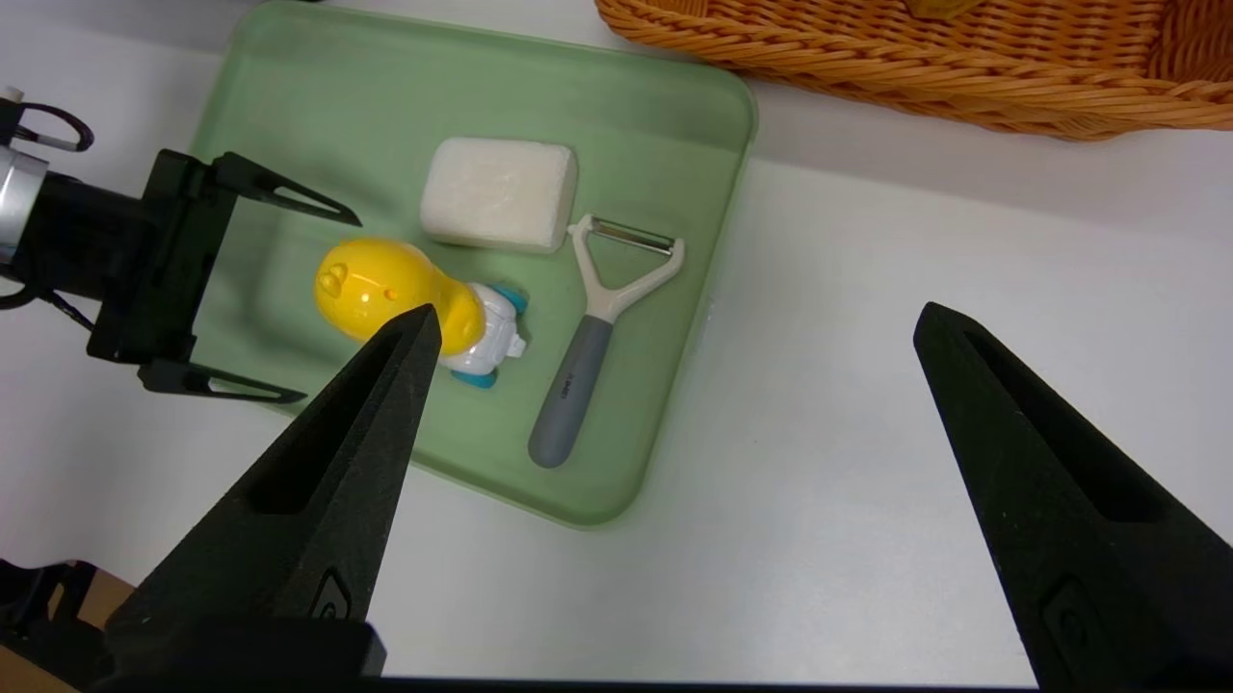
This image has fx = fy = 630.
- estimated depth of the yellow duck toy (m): 0.264
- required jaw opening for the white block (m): 0.062
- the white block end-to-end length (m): 0.087
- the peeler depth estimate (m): 0.331
